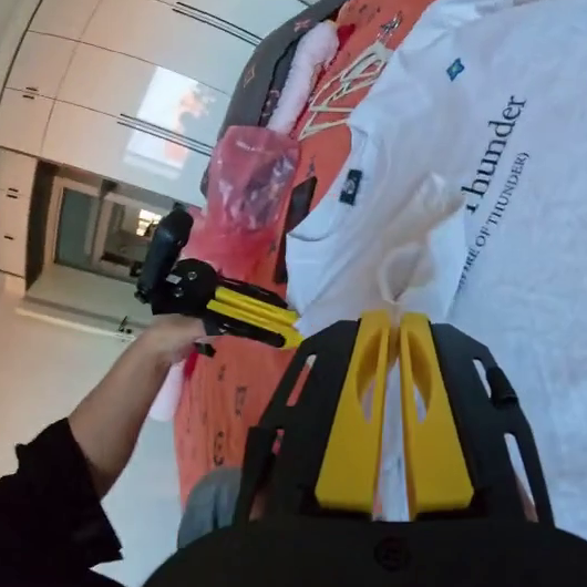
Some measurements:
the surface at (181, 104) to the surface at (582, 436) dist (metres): 2.487
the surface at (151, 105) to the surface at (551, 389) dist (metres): 2.511
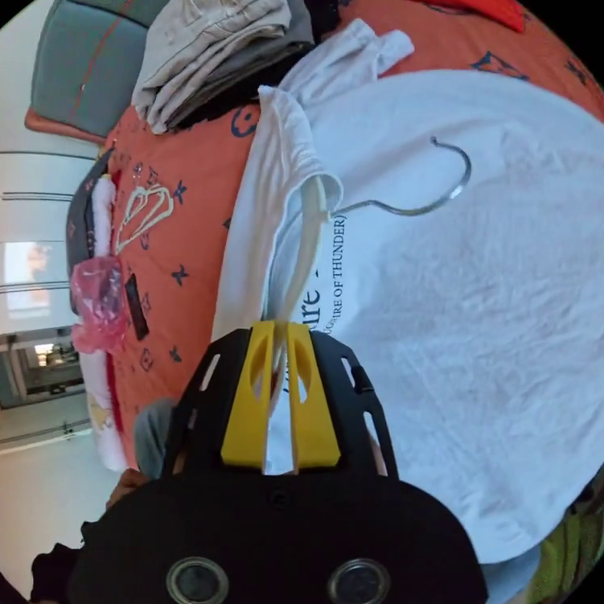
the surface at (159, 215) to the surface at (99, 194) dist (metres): 0.525
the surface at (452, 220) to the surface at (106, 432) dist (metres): 1.376
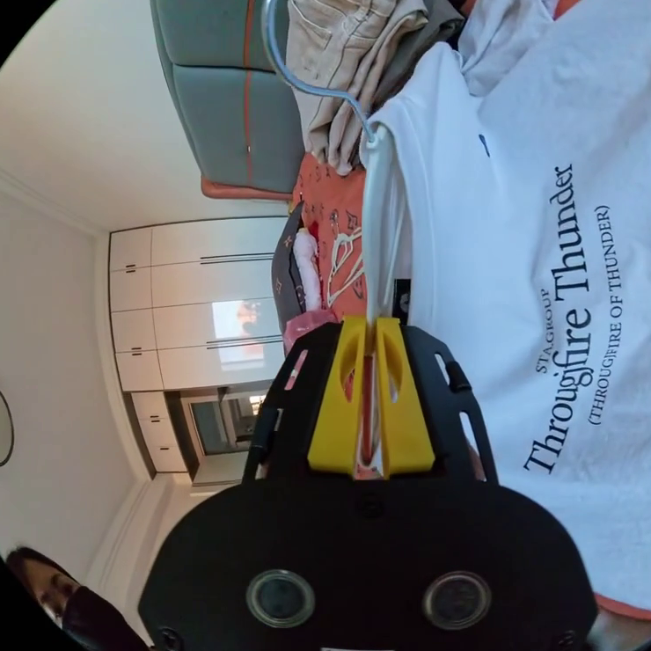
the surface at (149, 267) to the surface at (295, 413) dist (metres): 2.815
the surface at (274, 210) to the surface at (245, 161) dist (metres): 1.268
